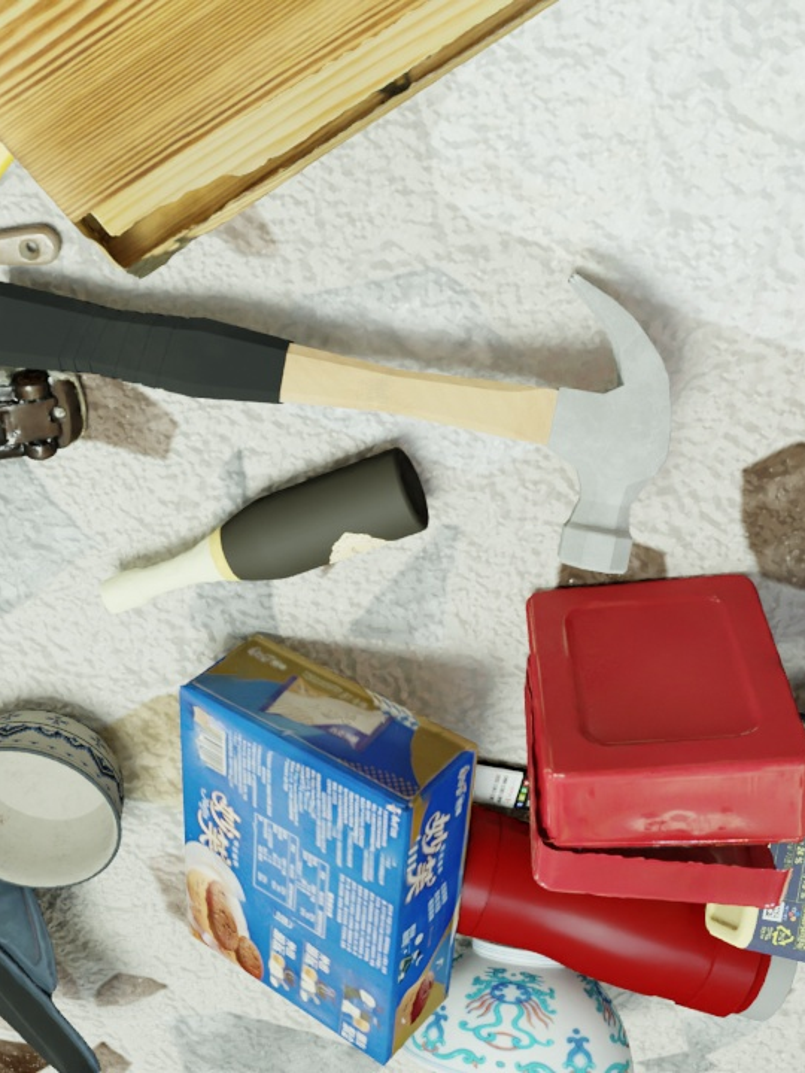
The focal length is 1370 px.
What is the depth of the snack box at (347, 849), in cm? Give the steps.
Opposite edges: (252, 638), (385, 1060)
Physical size parallel to the image plane ≈ 25.3 cm
Size in pixels = √((385 − 252)² + (1060 − 638)²) = 442 px
Distance = focal length × physical size ÷ size in pixels = 1370 × 25.3 ÷ 442 = 78.4 cm
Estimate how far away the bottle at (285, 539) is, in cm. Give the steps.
Opposite edges: (101, 601), (423, 486)
Physical size parallel to the image plane ≈ 18.1 cm
Size in pixels = √((423 − 101)² + (601 − 486)²) = 342 px
Distance = focal length × physical size ÷ size in pixels = 1370 × 18.1 ÷ 342 = 72.5 cm
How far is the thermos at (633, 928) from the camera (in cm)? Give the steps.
Opposite edges: (464, 867), (769, 971)
Physical size parallel to the image plane ≈ 19.0 cm
Size in pixels = √((769 − 464)² + (971 − 867)²) = 322 px
Distance = focal length × physical size ÷ size in pixels = 1370 × 19.0 ÷ 322 = 80.8 cm
